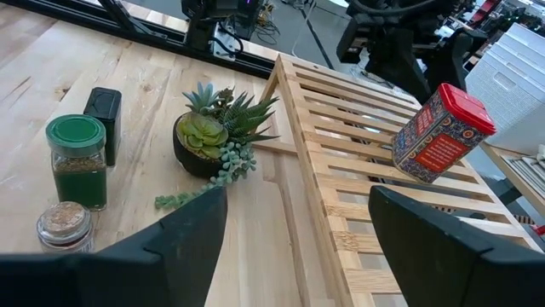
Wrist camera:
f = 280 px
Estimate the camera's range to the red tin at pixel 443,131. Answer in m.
Close to 0.241 meters.

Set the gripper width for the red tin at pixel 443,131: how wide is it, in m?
Around 0.058 meters, I'd say.

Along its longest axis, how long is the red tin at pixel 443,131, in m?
It's 0.089 meters long.

